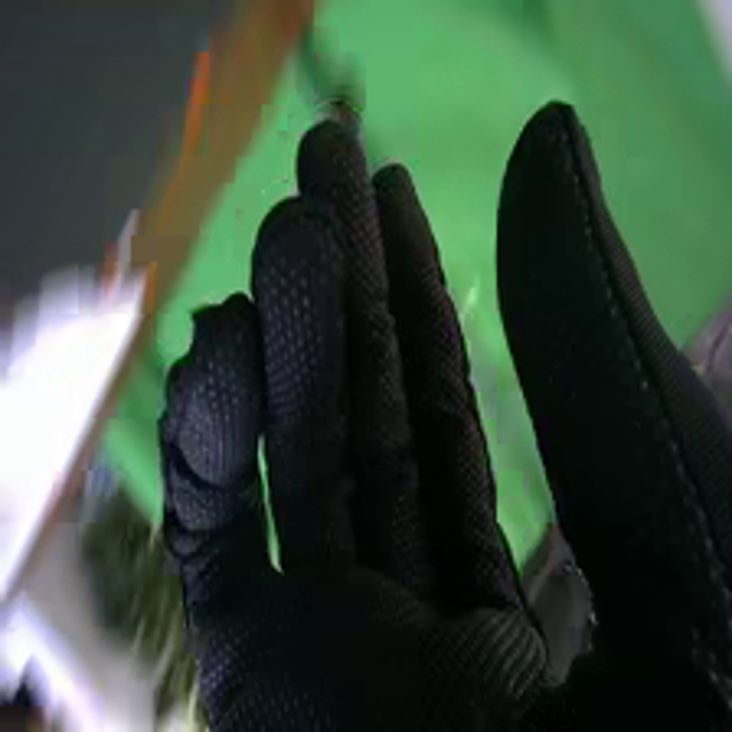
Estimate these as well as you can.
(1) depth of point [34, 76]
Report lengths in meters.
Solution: Approximately 0.163 meters.
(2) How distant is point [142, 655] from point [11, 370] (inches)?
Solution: Approximately 121.4 inches.
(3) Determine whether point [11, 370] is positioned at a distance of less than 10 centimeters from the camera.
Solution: No.
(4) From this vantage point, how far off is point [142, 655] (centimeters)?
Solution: Approximately 268.6 centimeters.
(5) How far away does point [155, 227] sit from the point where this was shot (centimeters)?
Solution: Approximately 30.6 centimeters.
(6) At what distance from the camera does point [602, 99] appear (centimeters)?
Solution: Approximately 106.6 centimeters.
